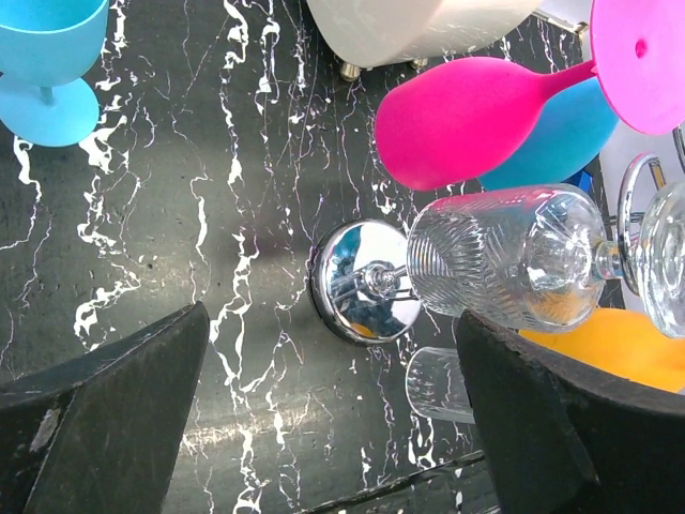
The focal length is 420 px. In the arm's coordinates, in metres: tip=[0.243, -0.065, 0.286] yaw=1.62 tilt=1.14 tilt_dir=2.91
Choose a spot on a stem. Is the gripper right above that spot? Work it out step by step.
Stem: at (558, 80)
Spot straight below the gripper: (177, 329)
Error right in the picture ~ 0.123 m
Error up in the picture ~ 0.123 m
Picture right, in the arm's axes = (cos(yaw), sin(yaw)) = (cos(1.62), sin(1.62)) = (-0.049, 0.999)
Picture up, in the arm's axes = (-sin(yaw), cos(yaw)) = (-0.999, -0.049)
Move = error right * picture right + error up * picture up = 0.123 * (-0.049, 0.999) + 0.123 * (-0.999, -0.049) = (-0.129, 0.117) m
Target = tip + move = (0.243, -0.065) + (-0.129, 0.117) = (0.114, 0.052) m
Length of the move = sqrt((-0.129)**2 + 0.117**2) = 0.174 m
Lined up (within 0.02 m)? 0.174 >= 0.02, so no
